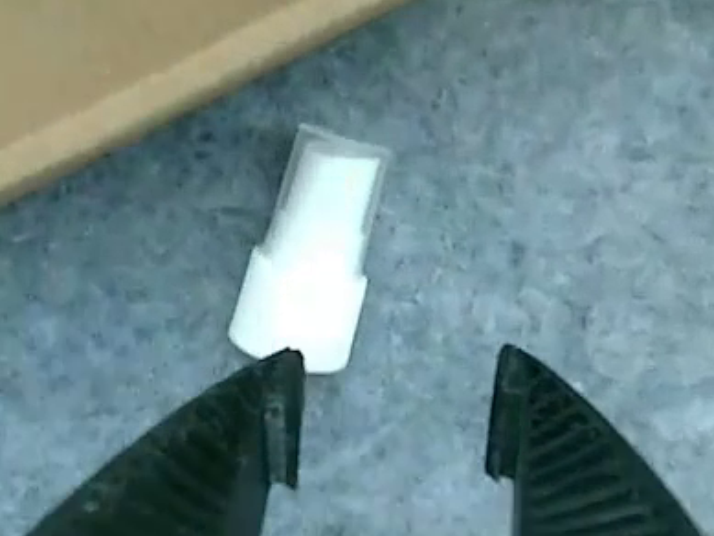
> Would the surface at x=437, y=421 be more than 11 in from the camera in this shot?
No.
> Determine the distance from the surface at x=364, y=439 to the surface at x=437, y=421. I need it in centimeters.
1.5 cm.
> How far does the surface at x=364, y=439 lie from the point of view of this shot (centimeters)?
17.0 cm.
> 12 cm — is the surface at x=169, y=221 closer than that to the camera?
No.
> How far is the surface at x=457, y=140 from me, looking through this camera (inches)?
6.2 in.
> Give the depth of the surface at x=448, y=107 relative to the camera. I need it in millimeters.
155 mm.
